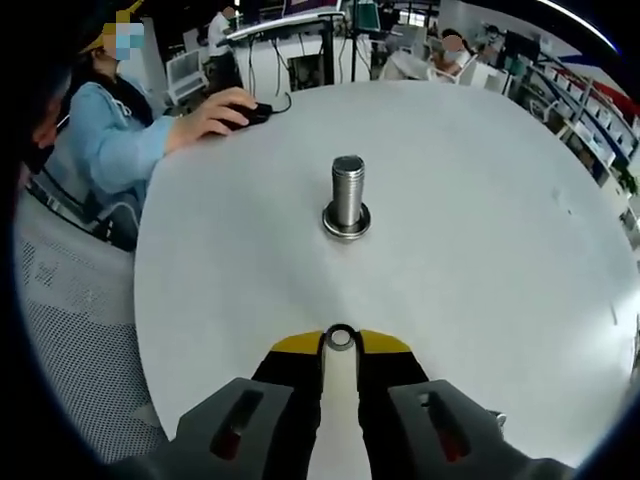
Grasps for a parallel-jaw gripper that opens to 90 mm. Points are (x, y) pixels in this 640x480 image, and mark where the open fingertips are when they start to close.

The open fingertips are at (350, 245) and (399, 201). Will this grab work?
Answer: No

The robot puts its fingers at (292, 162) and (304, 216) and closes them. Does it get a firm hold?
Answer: No

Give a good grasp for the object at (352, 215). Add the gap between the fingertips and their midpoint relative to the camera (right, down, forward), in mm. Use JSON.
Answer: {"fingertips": [[320, 218], [371, 182]], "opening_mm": 49, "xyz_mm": [9, -27, 141]}

